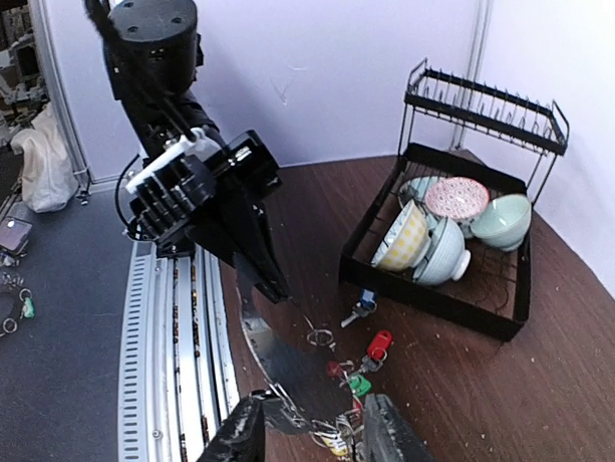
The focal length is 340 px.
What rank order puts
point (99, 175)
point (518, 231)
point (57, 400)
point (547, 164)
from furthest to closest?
point (99, 175), point (547, 164), point (518, 231), point (57, 400)

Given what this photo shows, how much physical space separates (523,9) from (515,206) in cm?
49.1

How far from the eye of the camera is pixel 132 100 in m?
0.219

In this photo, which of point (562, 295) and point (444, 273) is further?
point (562, 295)

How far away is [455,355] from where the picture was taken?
1.390 feet

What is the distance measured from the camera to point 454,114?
44.5cm

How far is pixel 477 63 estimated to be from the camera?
76.2 centimetres

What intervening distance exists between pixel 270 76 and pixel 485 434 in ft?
2.479

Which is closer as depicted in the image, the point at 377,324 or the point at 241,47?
the point at 377,324

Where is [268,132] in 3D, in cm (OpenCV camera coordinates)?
(-9.2, -23.3, 77.9)

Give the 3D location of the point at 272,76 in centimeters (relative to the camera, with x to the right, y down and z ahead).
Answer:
(-7.8, -33.9, 69.7)

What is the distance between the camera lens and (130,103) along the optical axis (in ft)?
0.726

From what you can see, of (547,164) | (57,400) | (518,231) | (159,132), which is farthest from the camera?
(547,164)

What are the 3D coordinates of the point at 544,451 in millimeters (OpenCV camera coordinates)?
(304, 284, 300)

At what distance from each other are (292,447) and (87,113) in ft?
2.447

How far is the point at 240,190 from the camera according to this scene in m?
0.212

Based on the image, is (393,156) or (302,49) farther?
(393,156)

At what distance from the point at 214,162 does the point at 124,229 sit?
19.31 inches

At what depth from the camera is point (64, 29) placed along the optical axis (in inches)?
19.08

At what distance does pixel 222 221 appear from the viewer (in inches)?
8.39

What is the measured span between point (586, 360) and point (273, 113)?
2.615 ft

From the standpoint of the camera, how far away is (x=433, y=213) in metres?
0.557

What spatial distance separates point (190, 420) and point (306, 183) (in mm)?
519
